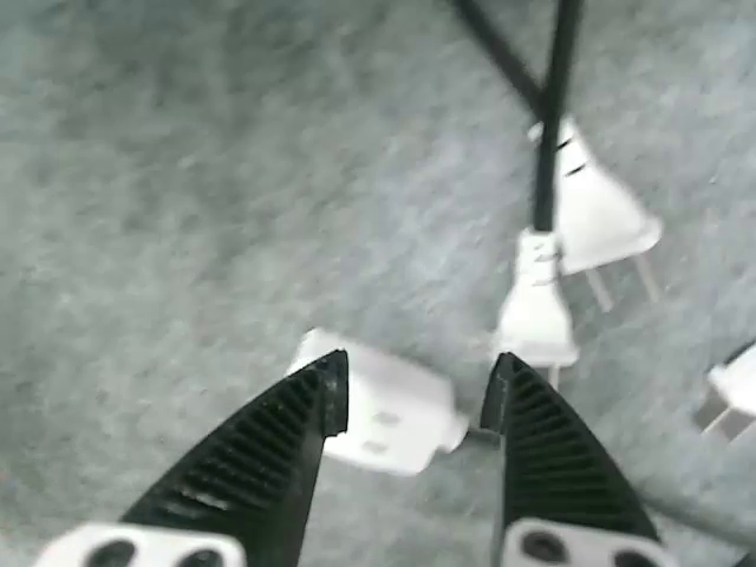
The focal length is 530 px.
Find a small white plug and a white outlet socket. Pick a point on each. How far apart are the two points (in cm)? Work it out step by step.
Small white plug: at (538, 320), depth ≈ 16.5 cm
White outlet socket: at (379, 418), depth ≈ 16.9 cm
Offset across the image ≈ 5.8 cm
Depth offset = 16.9 − 16.5 = 0.4 cm
Straight-line distance = √(offset across the image² + depth offset²) = √(5.8² + 0.4²) = 5.8 cm
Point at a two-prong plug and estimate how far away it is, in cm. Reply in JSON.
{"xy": [597, 213], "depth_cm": 13.6}
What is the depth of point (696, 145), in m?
0.141
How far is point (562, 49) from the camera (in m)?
0.131
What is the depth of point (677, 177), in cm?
14.5
